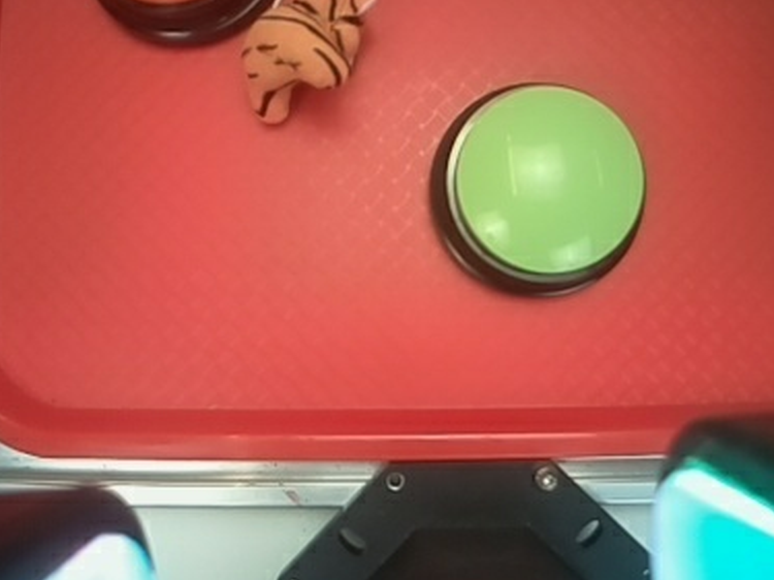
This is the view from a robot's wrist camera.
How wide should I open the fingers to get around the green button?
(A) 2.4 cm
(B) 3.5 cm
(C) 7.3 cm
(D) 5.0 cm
C
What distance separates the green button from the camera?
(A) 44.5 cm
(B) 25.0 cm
B
